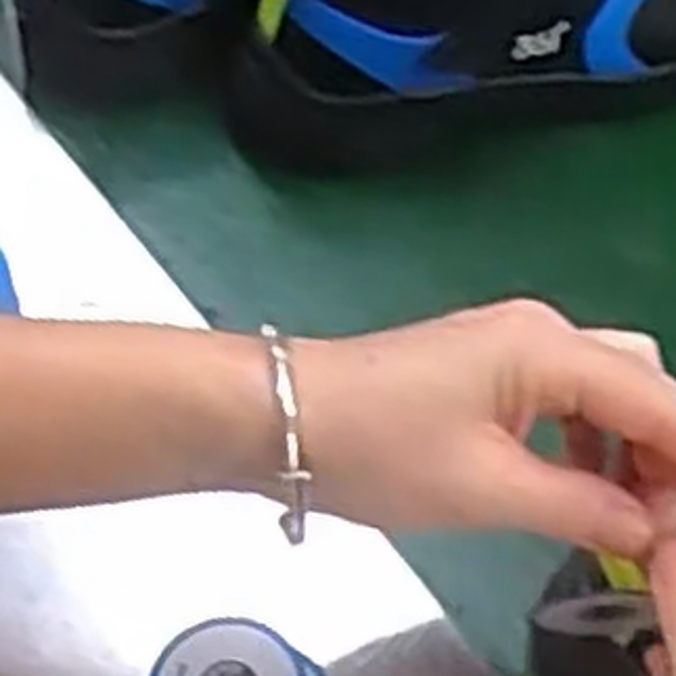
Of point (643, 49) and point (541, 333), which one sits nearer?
point (541, 333)

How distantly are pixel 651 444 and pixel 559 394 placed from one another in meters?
0.031

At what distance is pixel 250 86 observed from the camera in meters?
0.638

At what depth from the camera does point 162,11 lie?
24.86 inches

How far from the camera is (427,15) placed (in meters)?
0.600

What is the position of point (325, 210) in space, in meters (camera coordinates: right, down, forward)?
(-0.005, -0.054, 0.653)

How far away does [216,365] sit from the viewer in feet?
1.323

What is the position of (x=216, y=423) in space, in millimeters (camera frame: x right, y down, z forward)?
(-32, 23, 399)

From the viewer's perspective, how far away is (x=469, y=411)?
39.1cm

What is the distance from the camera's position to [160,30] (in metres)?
0.634

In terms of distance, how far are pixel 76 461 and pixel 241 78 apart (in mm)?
274

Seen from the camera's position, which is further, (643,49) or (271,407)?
(643,49)

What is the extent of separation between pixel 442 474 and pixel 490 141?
289mm

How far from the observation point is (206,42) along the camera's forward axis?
63.4 cm

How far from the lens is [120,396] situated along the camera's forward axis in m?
0.397

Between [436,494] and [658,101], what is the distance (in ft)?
1.109

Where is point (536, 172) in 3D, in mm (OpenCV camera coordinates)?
(84, -69, 649)

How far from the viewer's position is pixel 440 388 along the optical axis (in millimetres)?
394

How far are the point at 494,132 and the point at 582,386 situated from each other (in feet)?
0.908
